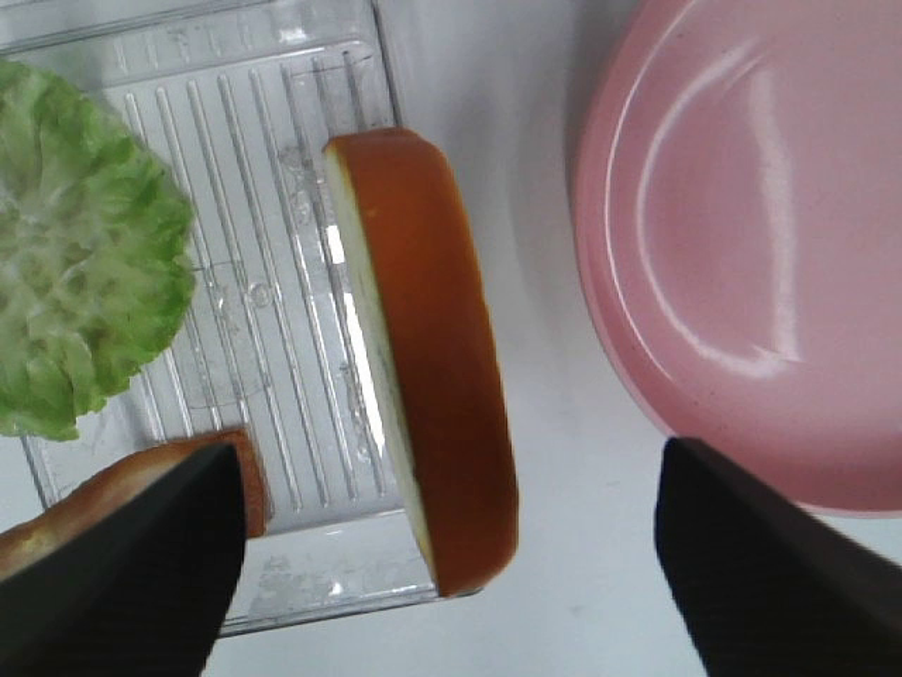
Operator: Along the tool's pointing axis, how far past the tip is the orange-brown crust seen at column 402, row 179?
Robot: 2.0 cm
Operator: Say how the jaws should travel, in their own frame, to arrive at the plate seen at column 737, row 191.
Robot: 10.3 cm right, 2.4 cm up, 13.9 cm forward
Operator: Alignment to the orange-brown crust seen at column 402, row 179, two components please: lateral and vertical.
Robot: 0.8 cm left, 5.0 cm up
